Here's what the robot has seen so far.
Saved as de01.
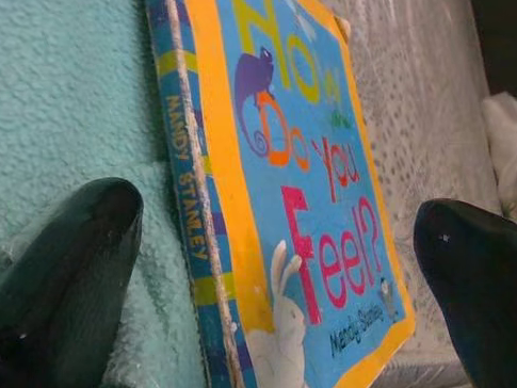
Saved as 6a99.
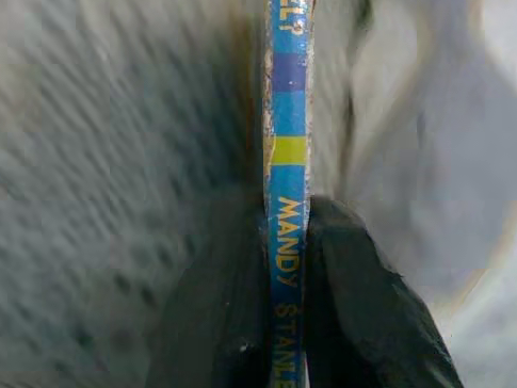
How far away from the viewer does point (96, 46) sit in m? around 0.149 meters
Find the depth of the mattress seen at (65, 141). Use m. around 0.139 meters
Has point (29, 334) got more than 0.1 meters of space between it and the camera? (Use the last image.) yes
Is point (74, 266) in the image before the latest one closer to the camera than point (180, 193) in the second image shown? yes
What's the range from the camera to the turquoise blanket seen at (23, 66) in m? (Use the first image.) around 0.093 meters
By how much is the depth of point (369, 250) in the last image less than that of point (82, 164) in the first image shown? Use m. 0.027 meters
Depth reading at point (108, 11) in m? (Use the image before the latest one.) around 0.115 meters
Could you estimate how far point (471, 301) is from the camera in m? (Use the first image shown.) around 0.081 meters
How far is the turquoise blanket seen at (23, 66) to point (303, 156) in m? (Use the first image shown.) around 0.113 meters
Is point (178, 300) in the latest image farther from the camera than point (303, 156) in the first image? no
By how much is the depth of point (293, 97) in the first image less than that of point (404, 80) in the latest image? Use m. 0.118 meters
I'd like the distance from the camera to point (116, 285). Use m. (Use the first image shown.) around 0.082 meters
